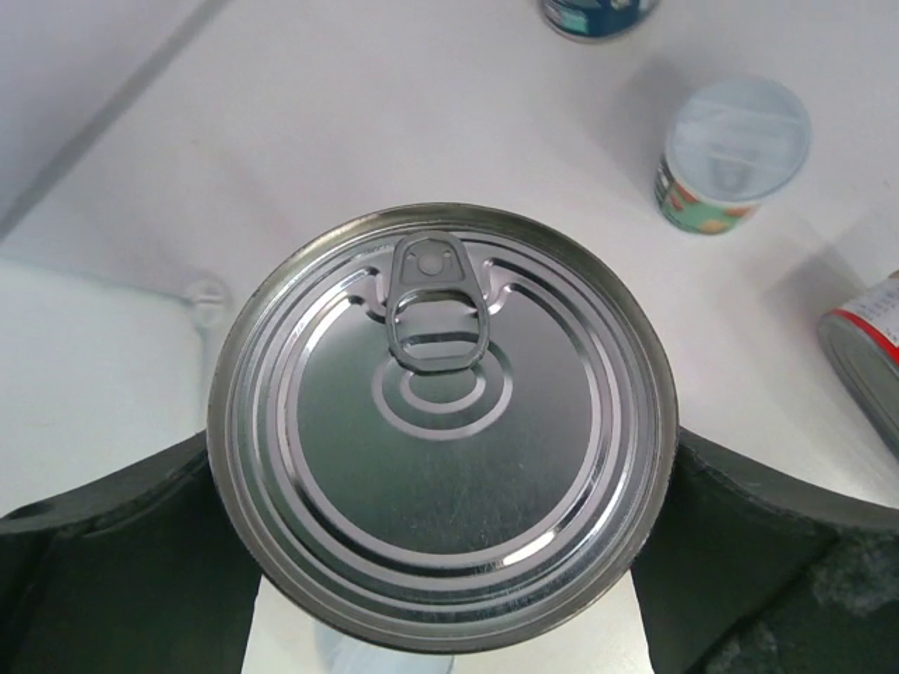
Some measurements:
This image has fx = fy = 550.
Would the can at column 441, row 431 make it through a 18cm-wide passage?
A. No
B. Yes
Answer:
B.
